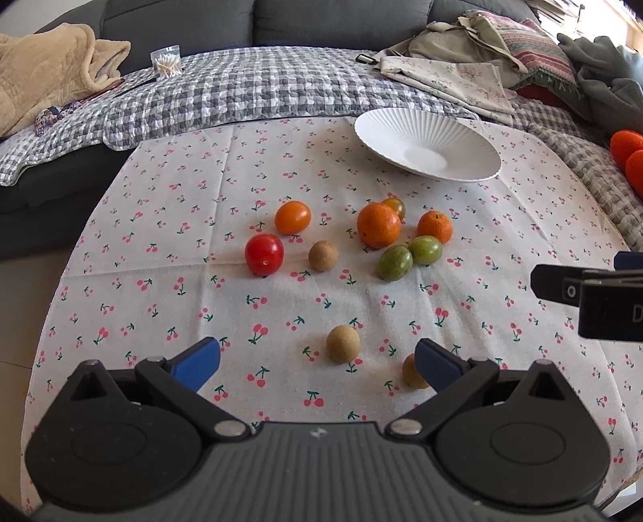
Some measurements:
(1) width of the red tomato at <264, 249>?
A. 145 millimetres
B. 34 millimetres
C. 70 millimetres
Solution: B. 34 millimetres
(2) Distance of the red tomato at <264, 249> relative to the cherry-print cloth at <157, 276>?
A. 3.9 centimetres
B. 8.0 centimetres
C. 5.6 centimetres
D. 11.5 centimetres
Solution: D. 11.5 centimetres
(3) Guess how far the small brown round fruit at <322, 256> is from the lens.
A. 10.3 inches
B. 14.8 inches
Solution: A. 10.3 inches
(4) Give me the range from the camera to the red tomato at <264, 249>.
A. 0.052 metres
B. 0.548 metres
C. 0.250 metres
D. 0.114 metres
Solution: C. 0.250 metres
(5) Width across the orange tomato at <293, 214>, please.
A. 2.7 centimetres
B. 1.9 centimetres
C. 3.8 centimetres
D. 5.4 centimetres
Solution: C. 3.8 centimetres
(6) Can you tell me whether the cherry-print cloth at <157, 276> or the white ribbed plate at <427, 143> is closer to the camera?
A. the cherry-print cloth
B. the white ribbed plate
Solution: A. the cherry-print cloth
